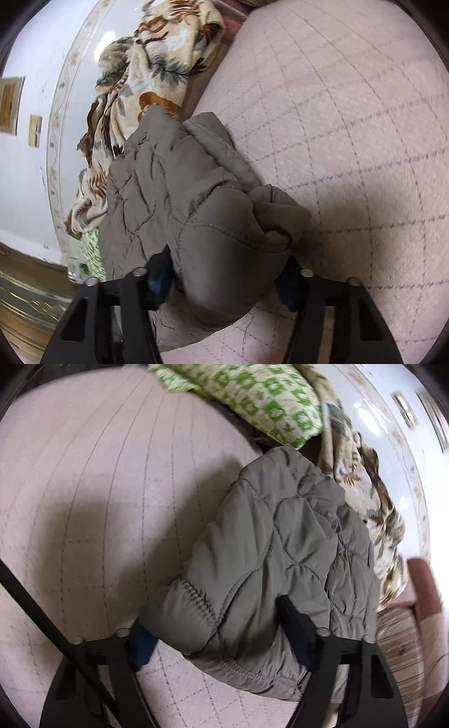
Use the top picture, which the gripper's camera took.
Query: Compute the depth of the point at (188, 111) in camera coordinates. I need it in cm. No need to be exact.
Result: Close to 39 centimeters.
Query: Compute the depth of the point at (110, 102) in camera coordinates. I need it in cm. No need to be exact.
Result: Close to 39 centimeters.
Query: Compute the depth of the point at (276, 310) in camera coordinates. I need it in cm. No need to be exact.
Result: Close to 11 centimeters.
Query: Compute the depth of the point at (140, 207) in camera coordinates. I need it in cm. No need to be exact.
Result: Close to 17 centimeters.
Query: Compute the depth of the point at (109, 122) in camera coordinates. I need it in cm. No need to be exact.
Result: Close to 40 centimeters.
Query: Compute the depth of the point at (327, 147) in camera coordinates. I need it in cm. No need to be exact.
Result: Close to 10 centimeters.
